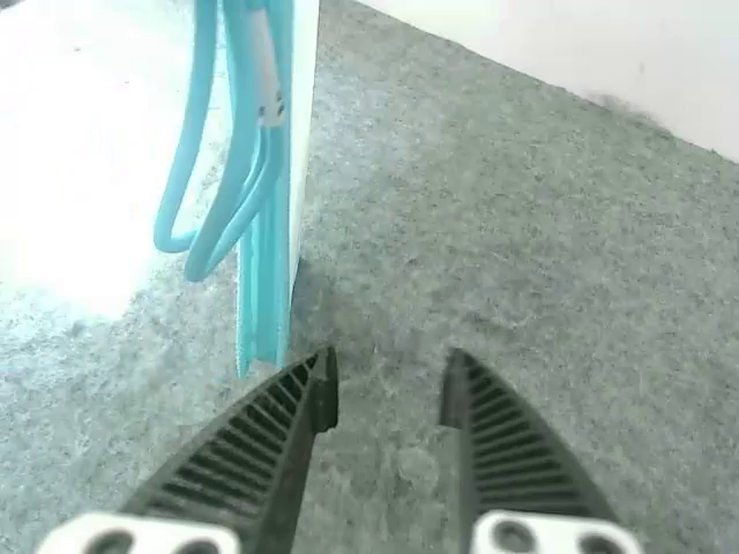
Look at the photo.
depth of the spot at <452, 132> relative to the spot at <684, 346>, how much more
Roughly is fine. Spell it out. Answer: one hundred millimetres
What's the depth to the spot at <164, 487>? Roughly is fine. Spell it out. Answer: eighty-two millimetres
For the spot at <344, 185> and the spot at <584, 405>, how much farther from the camera is the first? Roughly is fine. Spell it out. Answer: ninety millimetres
Camera distance of the spot at <679, 278>? Roughly is fine. Spell it out. Answer: three hundred twenty-six millimetres
Find the depth of the spot at <434, 139>. Roughly is fine. Spell it out. Answer: three hundred ninety-six millimetres
